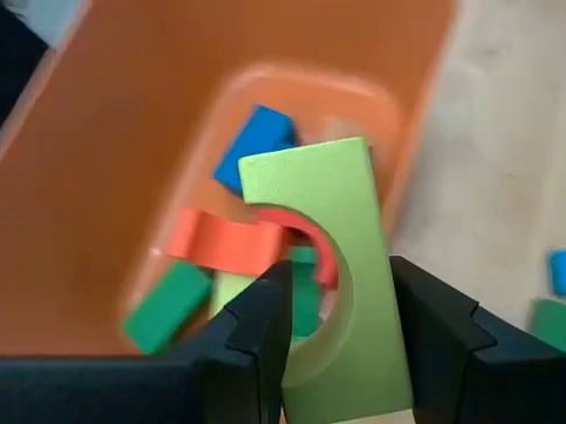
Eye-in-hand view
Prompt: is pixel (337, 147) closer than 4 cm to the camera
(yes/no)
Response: No.

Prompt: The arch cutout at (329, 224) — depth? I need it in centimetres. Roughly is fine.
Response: 9 cm.

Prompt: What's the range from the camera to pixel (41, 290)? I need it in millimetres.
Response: 233 mm.

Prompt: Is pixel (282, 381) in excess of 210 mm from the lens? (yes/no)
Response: No.

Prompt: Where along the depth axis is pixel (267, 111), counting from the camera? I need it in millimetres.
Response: 267 mm.

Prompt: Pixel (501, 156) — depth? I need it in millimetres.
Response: 248 mm.

